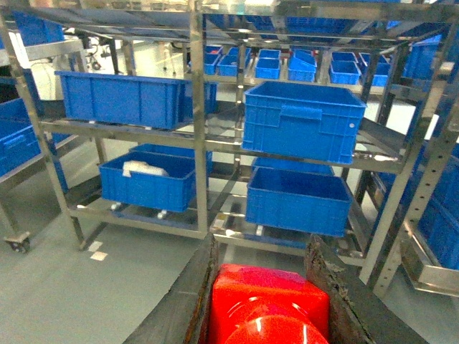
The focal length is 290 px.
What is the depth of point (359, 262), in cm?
111.0
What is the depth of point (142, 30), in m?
1.217
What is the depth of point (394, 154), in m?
0.991
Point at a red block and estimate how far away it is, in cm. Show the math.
Pixel: (265, 304)
Opposite edges: (209, 303), (329, 303)
Size in the image = 329 − 209 = 120 px
Actual size ≈ 3.2 cm
Distance from the camera = focal length × actual size / size in the image = 290 × 3.2 / 120 = 7.7 cm
